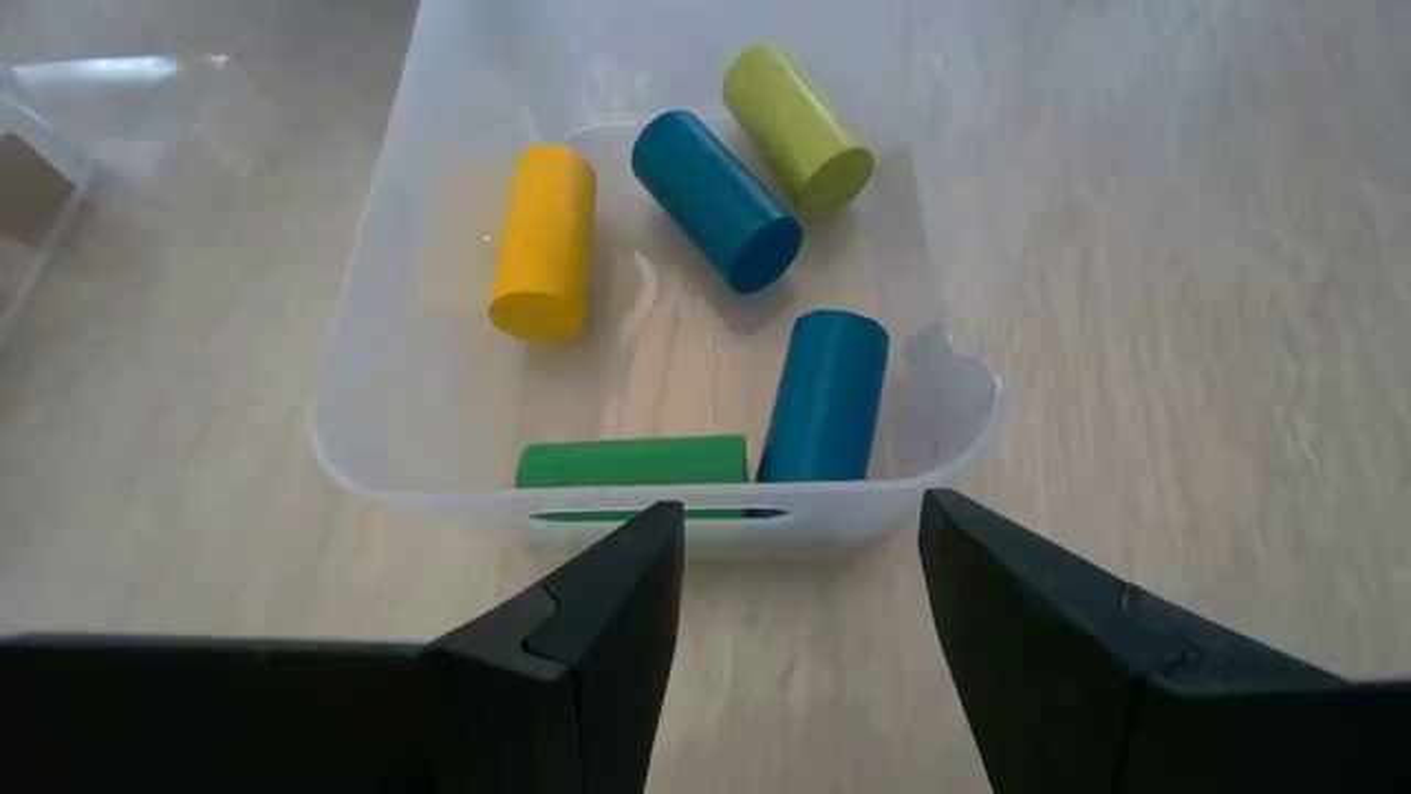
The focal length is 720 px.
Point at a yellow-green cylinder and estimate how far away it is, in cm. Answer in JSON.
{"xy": [810, 146], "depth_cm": 22.7}
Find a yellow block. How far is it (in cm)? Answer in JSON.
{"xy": [545, 241], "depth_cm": 22.0}
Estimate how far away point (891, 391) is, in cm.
22.4
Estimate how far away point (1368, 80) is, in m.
0.263
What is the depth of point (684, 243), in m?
0.255
